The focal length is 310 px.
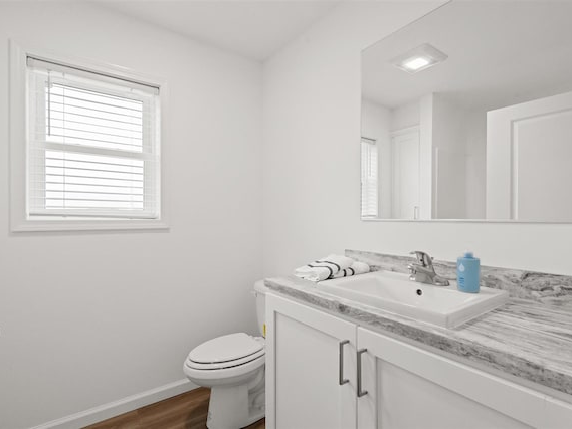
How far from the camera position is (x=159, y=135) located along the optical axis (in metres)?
2.04

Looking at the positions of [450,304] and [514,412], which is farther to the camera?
[450,304]

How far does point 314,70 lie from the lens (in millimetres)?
2007

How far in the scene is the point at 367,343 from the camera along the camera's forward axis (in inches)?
38.5

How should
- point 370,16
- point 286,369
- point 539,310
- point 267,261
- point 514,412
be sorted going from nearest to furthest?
point 514,412
point 539,310
point 286,369
point 370,16
point 267,261

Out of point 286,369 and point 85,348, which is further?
point 85,348

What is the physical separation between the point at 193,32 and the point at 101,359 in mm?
2142

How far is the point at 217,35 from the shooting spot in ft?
6.99

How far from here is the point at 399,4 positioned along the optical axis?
4.94 feet

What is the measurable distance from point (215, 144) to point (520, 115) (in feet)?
5.84

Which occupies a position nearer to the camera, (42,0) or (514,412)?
(514,412)

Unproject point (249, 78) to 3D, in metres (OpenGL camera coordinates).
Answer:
(-0.28, 1.06, -2.45)

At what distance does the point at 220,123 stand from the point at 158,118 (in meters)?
0.43

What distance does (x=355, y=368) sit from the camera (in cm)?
101

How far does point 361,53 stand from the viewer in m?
1.69

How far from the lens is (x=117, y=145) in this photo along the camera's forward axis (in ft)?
6.41

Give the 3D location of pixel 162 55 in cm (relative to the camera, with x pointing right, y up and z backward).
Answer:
(-81, 104, -206)

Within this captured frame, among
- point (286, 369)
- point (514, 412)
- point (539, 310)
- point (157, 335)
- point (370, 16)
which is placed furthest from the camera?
point (157, 335)

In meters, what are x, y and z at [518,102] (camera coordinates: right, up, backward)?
(0.88, 0.42, -1.18)

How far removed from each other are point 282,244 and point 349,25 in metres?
1.45

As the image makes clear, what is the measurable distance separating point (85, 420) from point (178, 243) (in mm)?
1105

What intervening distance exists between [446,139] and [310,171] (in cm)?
87

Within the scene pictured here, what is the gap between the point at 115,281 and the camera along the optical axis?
1.89m
